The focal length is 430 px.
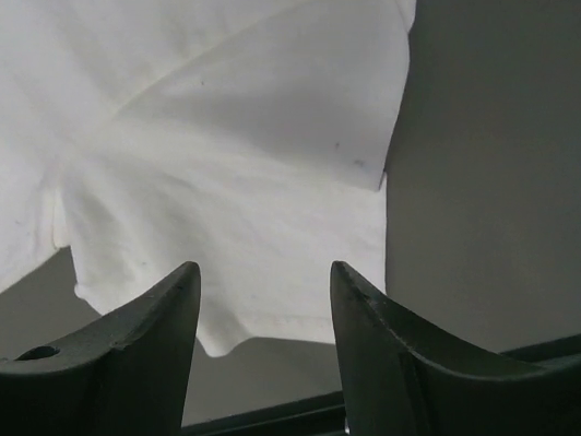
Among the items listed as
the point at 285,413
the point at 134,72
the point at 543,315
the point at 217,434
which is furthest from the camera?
the point at 217,434

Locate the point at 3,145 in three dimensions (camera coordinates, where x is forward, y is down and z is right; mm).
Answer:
(206, -36, -143)

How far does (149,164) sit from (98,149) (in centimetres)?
2.5

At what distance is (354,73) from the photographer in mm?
159

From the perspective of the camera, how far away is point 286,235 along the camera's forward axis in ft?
0.691

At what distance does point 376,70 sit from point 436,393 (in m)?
0.126

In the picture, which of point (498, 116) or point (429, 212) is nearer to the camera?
point (498, 116)

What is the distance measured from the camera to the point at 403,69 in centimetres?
15.5

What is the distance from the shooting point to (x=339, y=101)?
0.166m

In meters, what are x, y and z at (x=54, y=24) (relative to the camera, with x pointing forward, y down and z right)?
(0.164, -0.077, -0.094)

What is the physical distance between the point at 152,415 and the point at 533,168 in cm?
16.2

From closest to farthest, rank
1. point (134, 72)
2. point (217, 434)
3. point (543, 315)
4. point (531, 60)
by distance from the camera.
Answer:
point (531, 60), point (134, 72), point (543, 315), point (217, 434)

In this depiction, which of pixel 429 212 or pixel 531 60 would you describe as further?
pixel 429 212

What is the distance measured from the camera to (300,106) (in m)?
0.170

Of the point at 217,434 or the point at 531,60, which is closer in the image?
the point at 531,60

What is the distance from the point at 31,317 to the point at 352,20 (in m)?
0.293

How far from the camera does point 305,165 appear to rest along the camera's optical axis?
0.610ft

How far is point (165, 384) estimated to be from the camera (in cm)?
9.7

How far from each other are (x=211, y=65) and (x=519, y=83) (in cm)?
11.4

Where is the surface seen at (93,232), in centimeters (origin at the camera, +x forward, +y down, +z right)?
(23.3, 0.8, -10.9)

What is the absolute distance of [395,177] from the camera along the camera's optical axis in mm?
184

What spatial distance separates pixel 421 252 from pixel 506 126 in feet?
0.228

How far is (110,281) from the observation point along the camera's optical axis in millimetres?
255
